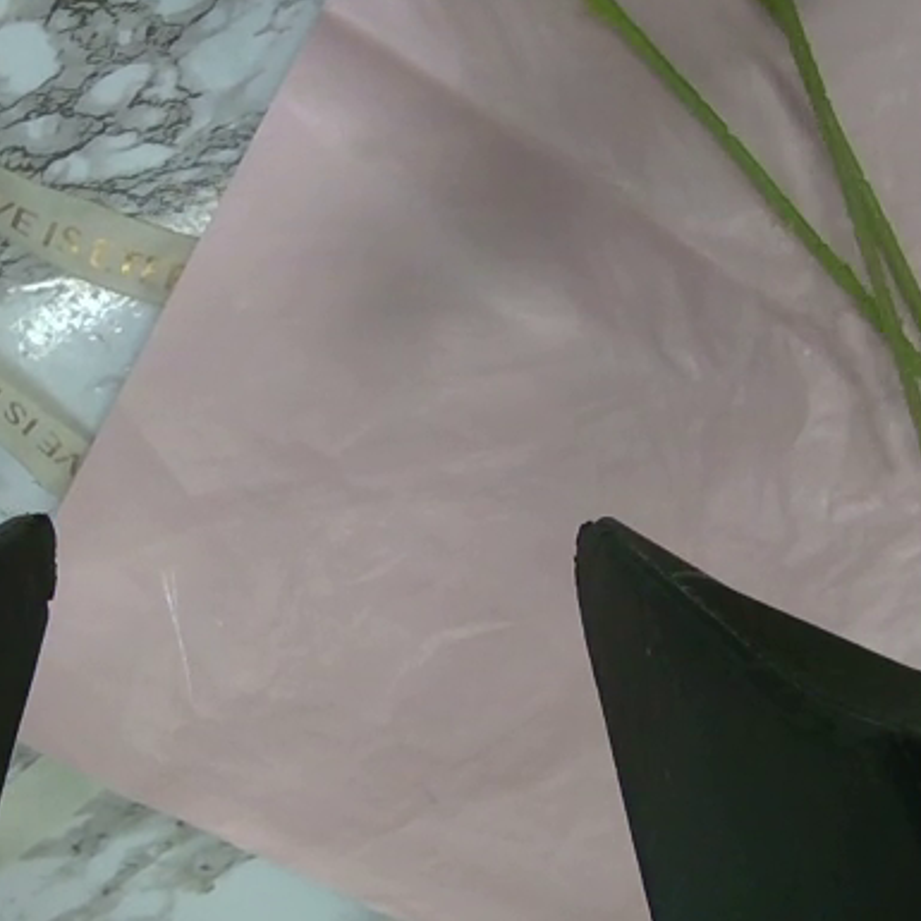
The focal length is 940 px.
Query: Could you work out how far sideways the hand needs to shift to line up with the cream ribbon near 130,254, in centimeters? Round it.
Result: 7 left
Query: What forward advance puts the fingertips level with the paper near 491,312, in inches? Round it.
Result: 6
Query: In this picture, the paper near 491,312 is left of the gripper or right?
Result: right
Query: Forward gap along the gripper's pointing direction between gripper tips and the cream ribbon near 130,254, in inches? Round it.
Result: 6
